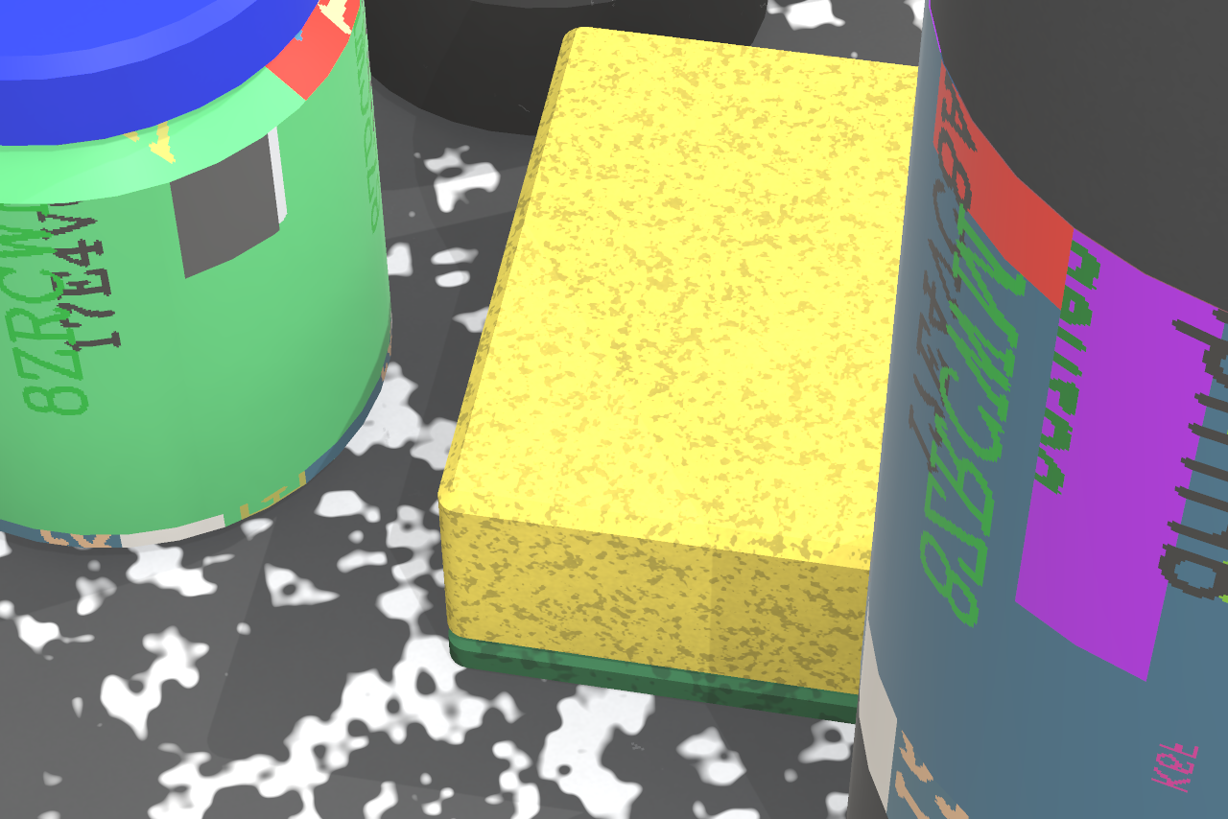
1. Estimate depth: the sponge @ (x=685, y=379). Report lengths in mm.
414 mm.
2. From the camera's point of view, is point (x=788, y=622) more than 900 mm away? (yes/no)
No.
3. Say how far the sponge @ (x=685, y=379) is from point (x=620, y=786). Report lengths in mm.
55 mm.
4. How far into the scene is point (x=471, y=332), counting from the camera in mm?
469 mm.
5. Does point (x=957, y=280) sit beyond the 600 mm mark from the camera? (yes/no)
No.
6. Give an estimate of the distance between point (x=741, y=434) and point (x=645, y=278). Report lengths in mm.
30 mm.
